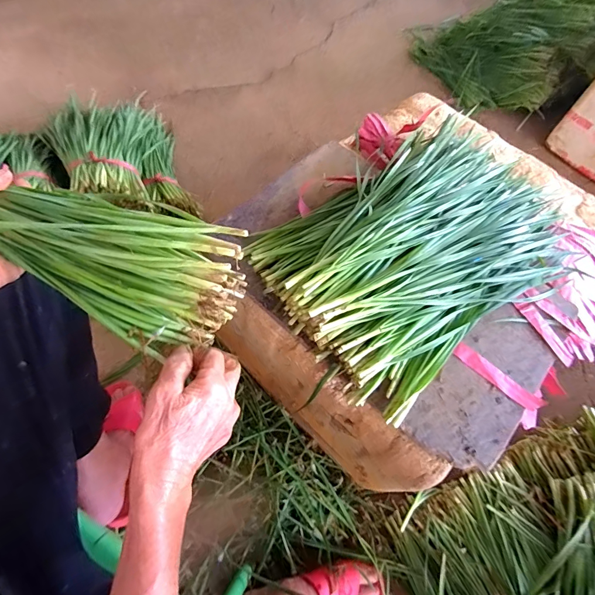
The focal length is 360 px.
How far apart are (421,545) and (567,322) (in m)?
0.390

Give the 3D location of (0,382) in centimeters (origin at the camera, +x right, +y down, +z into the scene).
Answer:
(-28.8, 8.3, 34.9)

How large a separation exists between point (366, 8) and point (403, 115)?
1012mm

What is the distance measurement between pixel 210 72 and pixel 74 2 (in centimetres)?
53.0

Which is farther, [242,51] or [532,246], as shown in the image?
[242,51]

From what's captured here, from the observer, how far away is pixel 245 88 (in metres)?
1.118

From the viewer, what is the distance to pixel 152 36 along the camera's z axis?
1.223 m

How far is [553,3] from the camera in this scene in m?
1.042

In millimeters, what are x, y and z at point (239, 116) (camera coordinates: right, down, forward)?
(-172, -533, 1064)

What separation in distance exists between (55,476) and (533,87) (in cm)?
140.7

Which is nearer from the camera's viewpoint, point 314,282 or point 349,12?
point 314,282

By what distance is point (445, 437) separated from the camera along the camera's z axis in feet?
1.267

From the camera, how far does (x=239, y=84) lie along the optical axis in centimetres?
112.5

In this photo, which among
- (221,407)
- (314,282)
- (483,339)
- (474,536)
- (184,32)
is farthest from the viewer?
(184,32)

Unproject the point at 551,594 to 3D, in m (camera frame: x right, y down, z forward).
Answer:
(0.331, 0.386, 0.470)

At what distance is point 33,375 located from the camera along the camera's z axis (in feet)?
1.223

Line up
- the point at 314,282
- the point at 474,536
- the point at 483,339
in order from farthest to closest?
1. the point at 474,536
2. the point at 483,339
3. the point at 314,282

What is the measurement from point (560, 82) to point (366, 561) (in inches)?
52.49

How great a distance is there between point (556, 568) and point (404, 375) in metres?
0.345

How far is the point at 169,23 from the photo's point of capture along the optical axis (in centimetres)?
126.1

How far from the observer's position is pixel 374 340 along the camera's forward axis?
0.368m

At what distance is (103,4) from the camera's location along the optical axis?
1.235m
